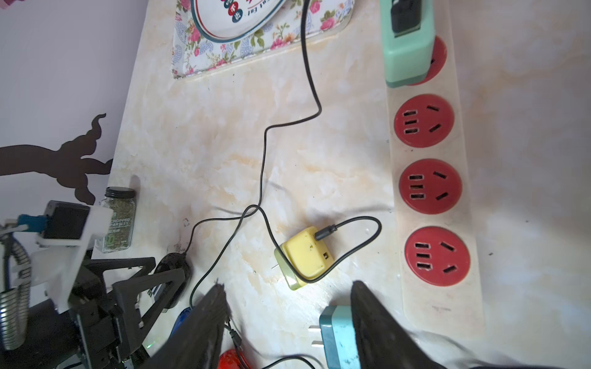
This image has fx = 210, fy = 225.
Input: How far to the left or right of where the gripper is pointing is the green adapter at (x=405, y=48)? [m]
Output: right 0.065
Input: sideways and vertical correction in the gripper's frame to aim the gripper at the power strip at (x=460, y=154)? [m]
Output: right 0.118; up 0.038
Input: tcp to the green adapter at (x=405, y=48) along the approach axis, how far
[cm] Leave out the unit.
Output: 7.1
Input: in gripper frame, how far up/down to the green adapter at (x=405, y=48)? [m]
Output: up 0.097
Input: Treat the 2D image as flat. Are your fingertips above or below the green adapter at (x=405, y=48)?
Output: below
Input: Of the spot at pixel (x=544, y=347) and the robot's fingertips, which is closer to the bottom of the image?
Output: the spot at pixel (x=544, y=347)
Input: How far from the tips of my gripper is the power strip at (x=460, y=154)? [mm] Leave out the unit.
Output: 143
